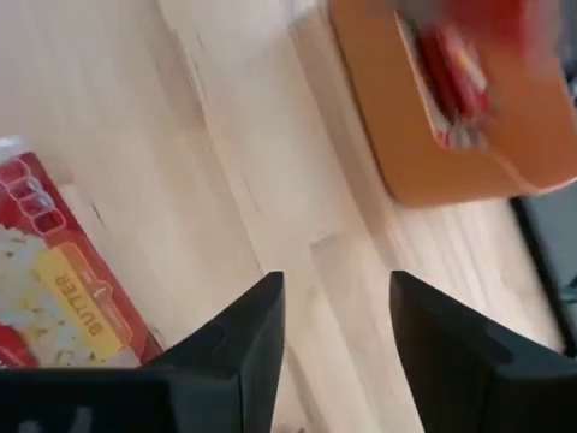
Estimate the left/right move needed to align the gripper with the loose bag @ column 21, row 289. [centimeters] 14.8 cm to the left
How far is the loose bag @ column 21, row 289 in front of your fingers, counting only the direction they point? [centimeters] Approx. 6.6 cm
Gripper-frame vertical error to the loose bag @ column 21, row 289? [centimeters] 4.2 cm down
